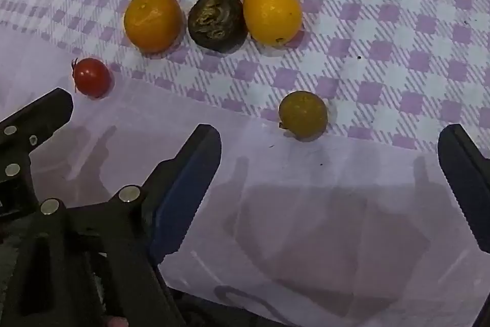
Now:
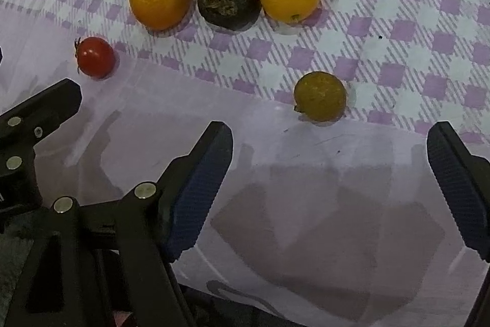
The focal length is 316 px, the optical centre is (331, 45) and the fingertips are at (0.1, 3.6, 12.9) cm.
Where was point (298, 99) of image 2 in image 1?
[282, 116]
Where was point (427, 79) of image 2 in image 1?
[404, 96]
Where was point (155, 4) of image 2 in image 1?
[147, 28]
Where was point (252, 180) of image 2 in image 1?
[242, 191]
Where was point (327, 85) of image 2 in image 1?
[309, 103]
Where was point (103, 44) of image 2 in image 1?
[98, 64]
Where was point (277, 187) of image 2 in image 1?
[266, 197]
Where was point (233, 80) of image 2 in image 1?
[222, 99]
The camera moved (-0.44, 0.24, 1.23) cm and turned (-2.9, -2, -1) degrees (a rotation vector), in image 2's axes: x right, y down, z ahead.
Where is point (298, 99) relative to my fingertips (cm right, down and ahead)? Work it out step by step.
Same point in image 1: (282, 116)
Lens distortion: small
With the camera's turn undone = (282, 116) rotated by (2.9, 2, 1) degrees = (293, 98)
Shift in x = 293 - 298 = -5 px, too small to triangulate
Depth by eye ≈ 14.8 cm
Right of the camera = (x - centre x) * depth / focal length = (298 - 331) * 14.8 / 316 = -1.5 cm
Down from the camera = (y - centre y) * depth / focal length = (99 - 45) * 14.8 / 316 = 2.5 cm
Offset = (right, down, depth) - fingertips = (-1.5, 2.5, 14.8) - (0.1, 3.6, 12.9) = (-1.6, -1.1, 1.9) cm
Is that point where the fingertips would close? no
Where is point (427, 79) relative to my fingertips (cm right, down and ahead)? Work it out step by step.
Same point in image 1: (404, 96)
Lens distortion: too large to triangulate
Depth by eye ≈ 16.5 cm
Right of the camera ≈ 5.2 cm
Down from the camera ≈ 1.9 cm
Offset = (right, down, depth) - fingertips = (5.2, 1.9, 16.5) - (0.1, 3.6, 12.9) = (5.1, -1.7, 3.6) cm
Is that point where the fingertips would close? no
